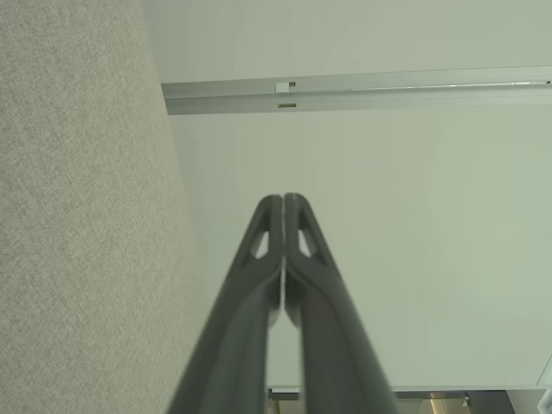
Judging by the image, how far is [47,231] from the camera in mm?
216

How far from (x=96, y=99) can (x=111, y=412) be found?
0.224 meters

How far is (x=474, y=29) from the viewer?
0.586 m

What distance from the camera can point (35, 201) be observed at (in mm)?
207

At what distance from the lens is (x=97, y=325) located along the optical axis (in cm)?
26.8

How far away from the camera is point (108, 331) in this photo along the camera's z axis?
28.3 cm

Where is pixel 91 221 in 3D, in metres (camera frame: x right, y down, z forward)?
(-0.121, 0.009, 0.258)

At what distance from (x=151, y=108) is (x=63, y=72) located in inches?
5.24

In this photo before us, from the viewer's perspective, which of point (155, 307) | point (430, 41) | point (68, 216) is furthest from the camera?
point (430, 41)

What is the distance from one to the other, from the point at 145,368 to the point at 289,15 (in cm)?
52.0

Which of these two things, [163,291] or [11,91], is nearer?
[11,91]

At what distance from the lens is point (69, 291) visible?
0.238 meters

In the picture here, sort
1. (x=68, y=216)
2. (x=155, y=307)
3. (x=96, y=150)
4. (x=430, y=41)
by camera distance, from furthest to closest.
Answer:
(x=430, y=41) > (x=155, y=307) > (x=96, y=150) > (x=68, y=216)

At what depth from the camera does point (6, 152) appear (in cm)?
18.6

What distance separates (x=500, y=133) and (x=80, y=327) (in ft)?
2.280

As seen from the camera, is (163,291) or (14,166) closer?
(14,166)

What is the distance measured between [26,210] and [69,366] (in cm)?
10.3

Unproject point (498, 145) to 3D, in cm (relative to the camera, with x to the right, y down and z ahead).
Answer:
(38.9, -10.8, 68.7)

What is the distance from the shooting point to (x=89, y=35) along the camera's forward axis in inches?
9.87

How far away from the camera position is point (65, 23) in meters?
0.226

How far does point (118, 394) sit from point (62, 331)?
0.094 meters

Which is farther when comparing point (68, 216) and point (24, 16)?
point (68, 216)

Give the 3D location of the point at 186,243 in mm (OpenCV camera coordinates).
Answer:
(-103, 42, 462)
